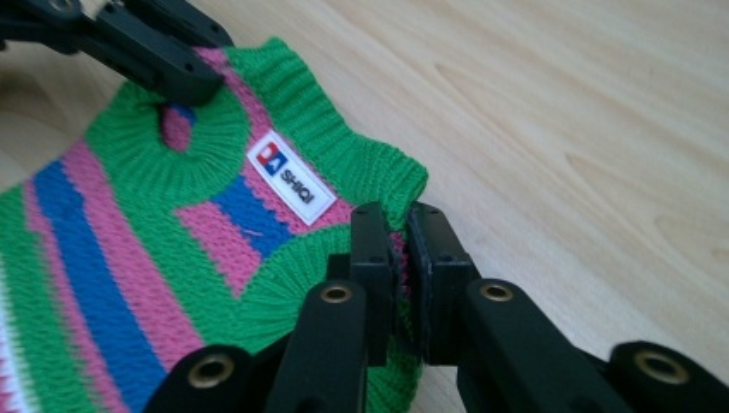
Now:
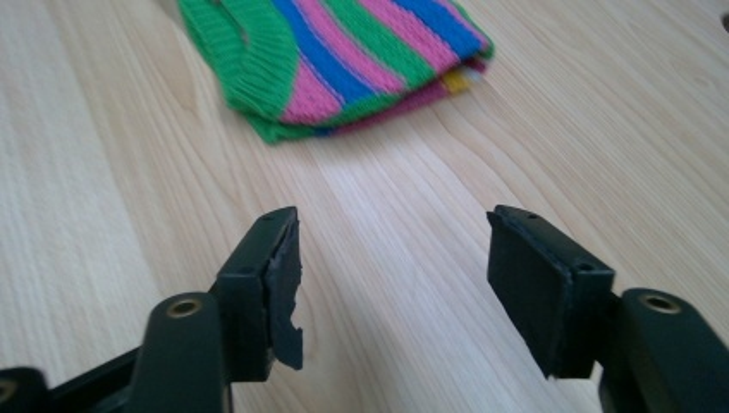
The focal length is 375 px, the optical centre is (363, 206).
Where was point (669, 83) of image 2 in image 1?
[662, 270]
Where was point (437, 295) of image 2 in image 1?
out of view
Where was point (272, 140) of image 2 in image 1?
out of view
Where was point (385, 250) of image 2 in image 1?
out of view
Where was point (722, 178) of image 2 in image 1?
out of view
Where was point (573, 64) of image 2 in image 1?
hidden
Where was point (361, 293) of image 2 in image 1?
out of view
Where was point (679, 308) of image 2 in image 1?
on the gripper
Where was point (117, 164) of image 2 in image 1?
out of view
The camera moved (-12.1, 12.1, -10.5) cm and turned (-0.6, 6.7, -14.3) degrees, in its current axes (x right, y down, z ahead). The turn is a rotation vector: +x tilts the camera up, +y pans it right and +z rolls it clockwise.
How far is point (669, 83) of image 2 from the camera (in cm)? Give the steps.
Match in image 1: (662, 270)
Lens distortion: small
Corrected for the turn = (662, 270) rotated by (0.6, -6.7, 14.3) degrees = (574, 322)
Parallax in y = 322 - 83 = 239 px
Pixels from centre = 322 - 206 = 116 px
Depth = (focal length × move down - pixels from centre × move ahead) / parallax = (375 × 12.1 - 116 × (-10.5)) / 239 = (4537.5 - (-1218)) / 239 = 5755.5 / 239 = 24.1 cm
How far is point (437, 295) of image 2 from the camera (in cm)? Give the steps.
Match in image 1: out of view, so can't triangulate
Depth ≈ 15.0 cm
